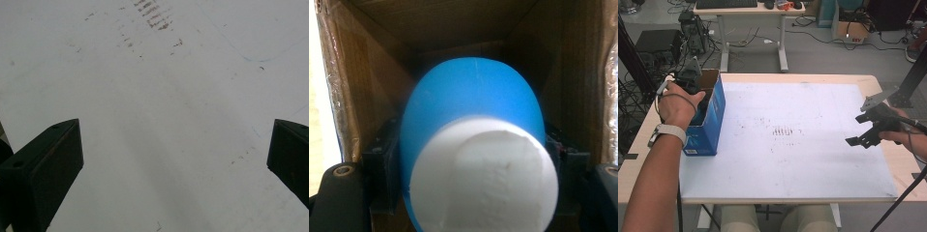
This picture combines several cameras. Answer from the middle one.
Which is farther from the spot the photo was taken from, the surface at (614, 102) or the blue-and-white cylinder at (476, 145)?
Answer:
surface at (614, 102)
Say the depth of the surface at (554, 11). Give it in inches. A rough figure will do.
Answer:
4
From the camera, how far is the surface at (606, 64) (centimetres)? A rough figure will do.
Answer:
8
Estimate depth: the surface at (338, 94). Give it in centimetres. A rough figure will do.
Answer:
7
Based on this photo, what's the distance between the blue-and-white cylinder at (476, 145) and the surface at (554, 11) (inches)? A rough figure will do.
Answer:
4
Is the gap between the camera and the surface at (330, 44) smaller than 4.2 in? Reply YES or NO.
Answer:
YES.
